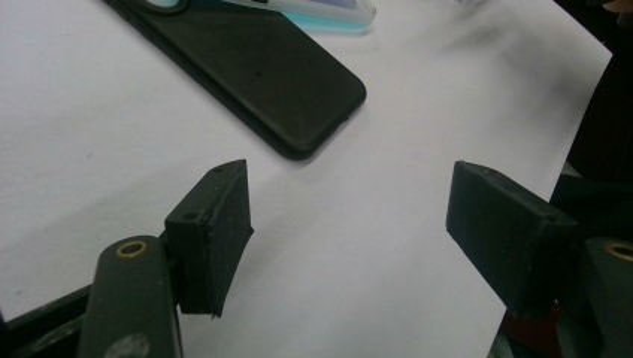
How far off is the surface at column 55, row 181 from whoever took this picture? 4.8 inches.
How far is the surface at column 321, row 188 away from the surface at column 345, row 227? 0.9 inches.
Can you see whether the surface at column 459, row 215 or the surface at column 82, row 91 is farther from the camera? The surface at column 82, row 91.
Which lies at the greater depth: the surface at column 333, row 158 or the surface at column 423, row 324? The surface at column 333, row 158.
Estimate the distance between the camera and the surface at column 345, row 227. 6.3 inches.
